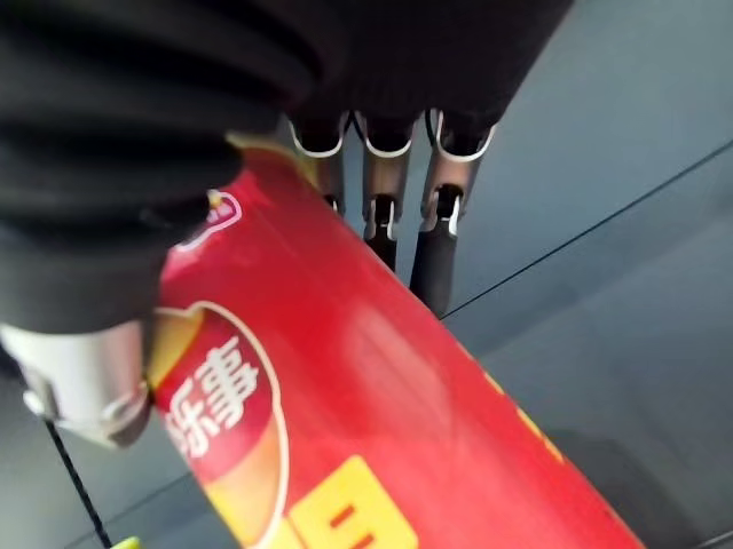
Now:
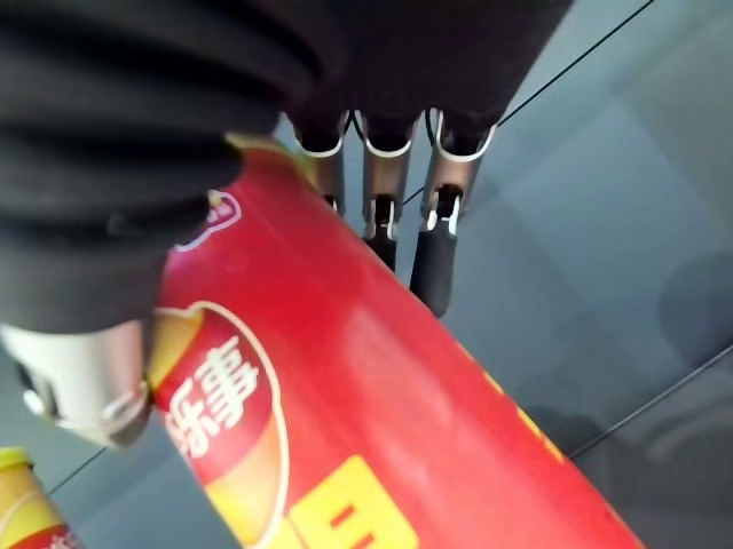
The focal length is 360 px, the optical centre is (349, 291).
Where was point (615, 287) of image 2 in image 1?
[697, 410]
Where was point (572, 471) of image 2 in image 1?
on the gripper
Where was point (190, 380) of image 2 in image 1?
moved
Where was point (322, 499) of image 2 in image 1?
moved
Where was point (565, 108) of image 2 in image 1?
[664, 218]
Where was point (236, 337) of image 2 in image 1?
moved
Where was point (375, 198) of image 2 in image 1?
on the gripper
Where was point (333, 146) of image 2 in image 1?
on the gripper
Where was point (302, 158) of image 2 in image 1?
on the gripper
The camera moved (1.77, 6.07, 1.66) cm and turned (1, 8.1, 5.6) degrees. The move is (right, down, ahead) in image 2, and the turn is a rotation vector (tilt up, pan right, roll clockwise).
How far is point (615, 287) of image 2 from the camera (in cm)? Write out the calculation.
Same point in image 1: (697, 410)
Lens distortion: small
Without the rotation = (697, 410) rotated by (-1, -8.1, -5.6) degrees = (620, 374)
Parallax in y = 374 - 287 = 87 px
Pixels from centre = 374 - 291 = 83 px
Depth = (focal length * move down - pixels from centre * move ahead) / parallax = (360 * 6.07 - 83 * 1.66) / 87 = (2185.2 - 137.78) / 87 = 2047.42 / 87 = 23.5 cm
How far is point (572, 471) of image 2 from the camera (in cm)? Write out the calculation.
Same point in image 1: it moves with the camera, so can't triangulate
Depth by eye ~ 7.8 cm
